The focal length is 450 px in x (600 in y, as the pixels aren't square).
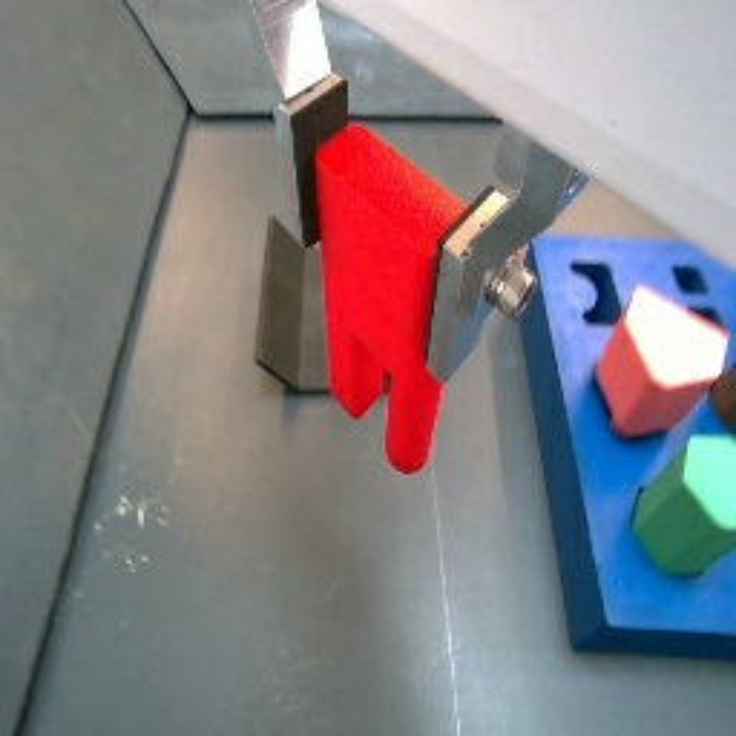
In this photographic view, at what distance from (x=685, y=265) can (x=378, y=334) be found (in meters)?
0.326

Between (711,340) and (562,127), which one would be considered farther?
(711,340)

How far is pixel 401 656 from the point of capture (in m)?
0.274

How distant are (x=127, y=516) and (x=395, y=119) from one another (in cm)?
42.1

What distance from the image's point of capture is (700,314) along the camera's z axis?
13.32 inches

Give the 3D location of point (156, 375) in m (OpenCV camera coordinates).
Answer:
(-0.166, 0.004, 0.366)

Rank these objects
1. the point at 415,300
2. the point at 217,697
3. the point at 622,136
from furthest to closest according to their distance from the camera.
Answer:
1. the point at 217,697
2. the point at 415,300
3. the point at 622,136

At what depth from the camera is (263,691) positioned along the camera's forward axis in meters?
0.265

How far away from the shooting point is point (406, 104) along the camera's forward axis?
0.520m

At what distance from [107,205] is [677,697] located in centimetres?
50.8

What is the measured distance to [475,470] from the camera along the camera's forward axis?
0.330 meters

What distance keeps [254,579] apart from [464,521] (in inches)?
5.72

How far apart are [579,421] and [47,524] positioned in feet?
1.147

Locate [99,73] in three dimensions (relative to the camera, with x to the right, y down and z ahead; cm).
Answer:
(-25.8, -21.9, 44.0)

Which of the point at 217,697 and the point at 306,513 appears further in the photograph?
the point at 306,513

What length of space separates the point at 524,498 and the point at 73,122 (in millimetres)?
451

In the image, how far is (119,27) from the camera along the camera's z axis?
18.91 inches

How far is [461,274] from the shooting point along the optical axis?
110mm

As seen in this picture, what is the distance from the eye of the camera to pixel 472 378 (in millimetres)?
366

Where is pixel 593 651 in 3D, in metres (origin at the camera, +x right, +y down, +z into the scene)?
(0.142, 0.129, 0.270)

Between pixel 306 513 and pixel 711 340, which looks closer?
pixel 711 340

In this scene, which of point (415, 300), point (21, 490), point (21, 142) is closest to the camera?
point (415, 300)

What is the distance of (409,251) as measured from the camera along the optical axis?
0.122 metres
